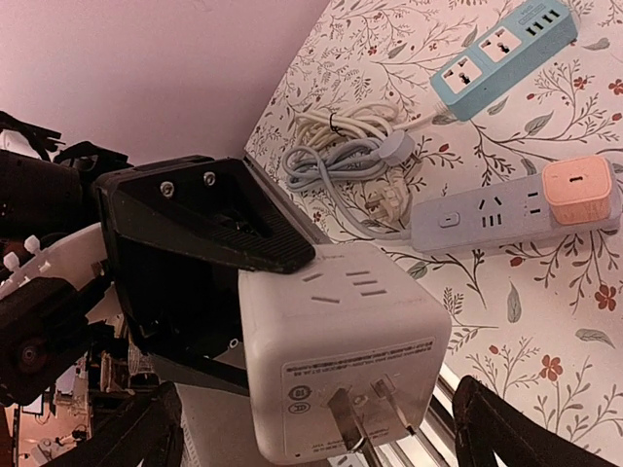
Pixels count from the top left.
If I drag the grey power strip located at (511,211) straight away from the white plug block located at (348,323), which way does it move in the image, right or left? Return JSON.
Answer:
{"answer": "right"}
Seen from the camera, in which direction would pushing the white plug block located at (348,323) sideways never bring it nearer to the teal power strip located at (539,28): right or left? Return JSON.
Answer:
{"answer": "left"}
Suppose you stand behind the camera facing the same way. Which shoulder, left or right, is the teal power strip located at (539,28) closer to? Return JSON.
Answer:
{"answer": "right"}
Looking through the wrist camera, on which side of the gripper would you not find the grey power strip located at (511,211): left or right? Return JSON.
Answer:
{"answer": "left"}
